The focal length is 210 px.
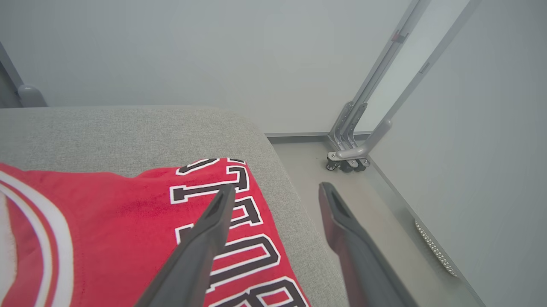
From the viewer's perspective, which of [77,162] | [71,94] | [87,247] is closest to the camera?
[87,247]

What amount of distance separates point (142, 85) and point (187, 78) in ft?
0.357

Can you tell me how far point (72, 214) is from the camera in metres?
0.129

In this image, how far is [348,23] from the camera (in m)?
0.550

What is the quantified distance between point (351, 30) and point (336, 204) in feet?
2.113

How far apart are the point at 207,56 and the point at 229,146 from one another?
0.382 meters

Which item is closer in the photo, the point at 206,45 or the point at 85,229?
the point at 85,229

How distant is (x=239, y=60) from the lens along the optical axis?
1.778 feet

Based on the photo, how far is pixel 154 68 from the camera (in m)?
0.501

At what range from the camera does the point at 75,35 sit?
0.410m

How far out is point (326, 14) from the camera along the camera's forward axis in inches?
20.47

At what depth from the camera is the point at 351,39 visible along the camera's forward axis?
0.585 meters

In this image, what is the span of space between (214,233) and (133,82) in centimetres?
58.5

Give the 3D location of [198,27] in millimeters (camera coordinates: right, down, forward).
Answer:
(-166, -318, 464)

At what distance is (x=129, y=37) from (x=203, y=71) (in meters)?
0.165

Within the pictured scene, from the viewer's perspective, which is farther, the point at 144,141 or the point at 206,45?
the point at 206,45

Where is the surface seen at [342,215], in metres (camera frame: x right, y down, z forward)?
(0.028, 0.019, 0.086)

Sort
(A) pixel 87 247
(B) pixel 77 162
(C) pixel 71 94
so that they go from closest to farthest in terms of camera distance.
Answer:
(A) pixel 87 247 < (B) pixel 77 162 < (C) pixel 71 94

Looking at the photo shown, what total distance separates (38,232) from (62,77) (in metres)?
0.537

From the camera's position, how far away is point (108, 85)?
498 mm

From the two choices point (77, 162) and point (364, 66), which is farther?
point (364, 66)

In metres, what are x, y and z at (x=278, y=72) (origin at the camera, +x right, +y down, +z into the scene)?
(0.016, -0.275, 0.594)

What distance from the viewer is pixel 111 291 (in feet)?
0.362
